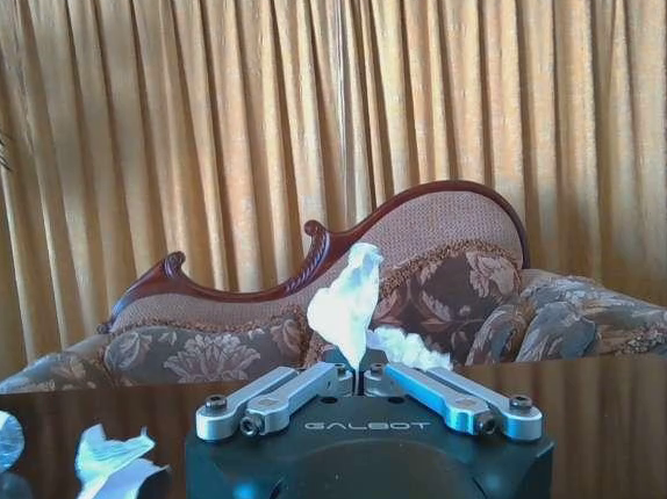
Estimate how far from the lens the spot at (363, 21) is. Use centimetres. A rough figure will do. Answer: Roughly 222cm.
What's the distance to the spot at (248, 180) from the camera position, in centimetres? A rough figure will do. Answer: Roughly 228cm.
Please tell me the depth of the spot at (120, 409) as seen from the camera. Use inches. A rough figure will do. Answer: Roughly 21in.
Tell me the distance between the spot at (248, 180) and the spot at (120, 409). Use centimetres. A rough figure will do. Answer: Roughly 183cm.
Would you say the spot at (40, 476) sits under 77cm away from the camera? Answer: Yes.
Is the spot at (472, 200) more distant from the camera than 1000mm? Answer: Yes.
